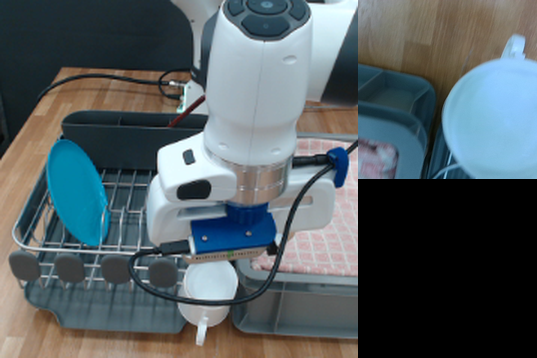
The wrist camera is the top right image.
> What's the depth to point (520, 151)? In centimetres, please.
Around 11.7 centimetres.
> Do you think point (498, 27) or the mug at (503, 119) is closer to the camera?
the mug at (503, 119)
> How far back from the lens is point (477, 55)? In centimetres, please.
The depth is 23.9 centimetres.
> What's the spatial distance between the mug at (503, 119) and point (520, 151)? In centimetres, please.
Just about 1.8 centimetres.
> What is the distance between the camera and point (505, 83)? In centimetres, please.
The depth is 11.8 centimetres.
